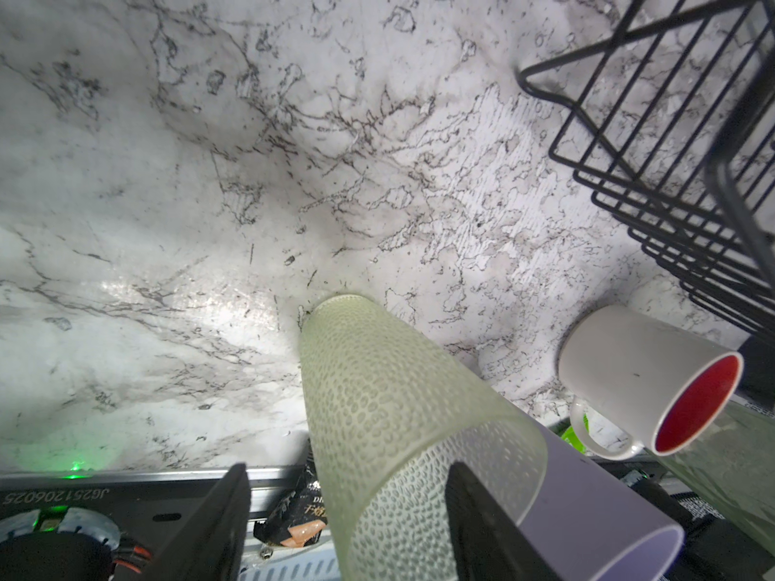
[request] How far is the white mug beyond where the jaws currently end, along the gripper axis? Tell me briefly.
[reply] The axial distance from the jaws to the white mug is 11.5 centimeters.
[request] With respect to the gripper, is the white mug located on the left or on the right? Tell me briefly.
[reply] Compared with the jaws, the white mug is off to the right.
